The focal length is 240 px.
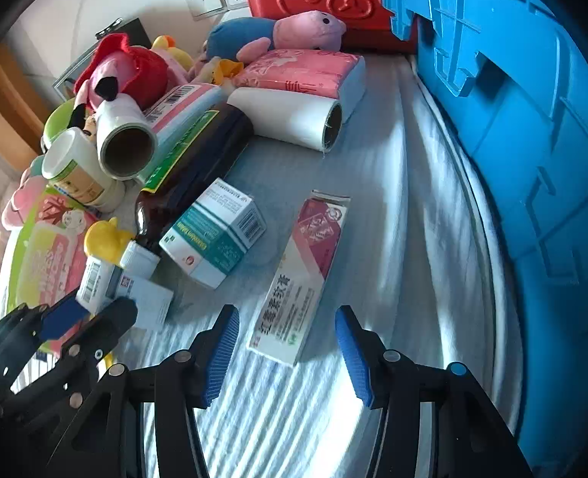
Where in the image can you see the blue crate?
[521, 141]

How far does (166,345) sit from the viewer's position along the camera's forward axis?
13.9cm

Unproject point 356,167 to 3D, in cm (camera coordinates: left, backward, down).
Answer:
(-5.1, -18.0, -5.8)

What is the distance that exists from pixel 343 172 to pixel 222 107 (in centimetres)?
11.4

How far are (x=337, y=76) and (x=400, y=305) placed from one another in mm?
187

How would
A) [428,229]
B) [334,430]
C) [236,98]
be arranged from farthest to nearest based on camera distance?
[236,98], [428,229], [334,430]

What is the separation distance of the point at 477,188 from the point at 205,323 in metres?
0.241

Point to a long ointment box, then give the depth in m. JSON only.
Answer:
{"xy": [299, 282], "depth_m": 0.127}

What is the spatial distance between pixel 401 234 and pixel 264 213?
10.1cm

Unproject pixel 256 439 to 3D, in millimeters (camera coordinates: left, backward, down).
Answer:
(23, -109, 128)

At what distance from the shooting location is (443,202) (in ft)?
0.516

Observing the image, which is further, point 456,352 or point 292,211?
point 292,211

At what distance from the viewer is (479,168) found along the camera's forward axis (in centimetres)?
15.9

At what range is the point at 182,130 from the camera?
6.41 inches

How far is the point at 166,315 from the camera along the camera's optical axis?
5.80 inches

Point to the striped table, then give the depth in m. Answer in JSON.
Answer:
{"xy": [406, 179], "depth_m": 0.171}

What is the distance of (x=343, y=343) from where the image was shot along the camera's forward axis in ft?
0.326

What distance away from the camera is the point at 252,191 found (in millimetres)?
182

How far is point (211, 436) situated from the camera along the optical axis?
11.1 centimetres

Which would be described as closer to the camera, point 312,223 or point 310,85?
point 312,223
